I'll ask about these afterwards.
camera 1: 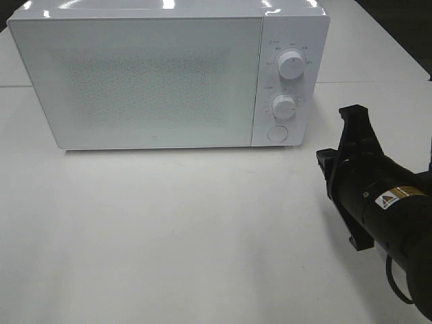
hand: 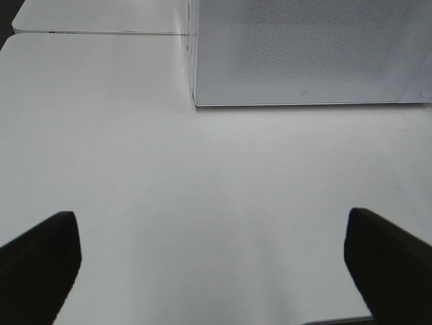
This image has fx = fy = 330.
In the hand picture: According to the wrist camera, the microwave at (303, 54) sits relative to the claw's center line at 1.1 inches up.
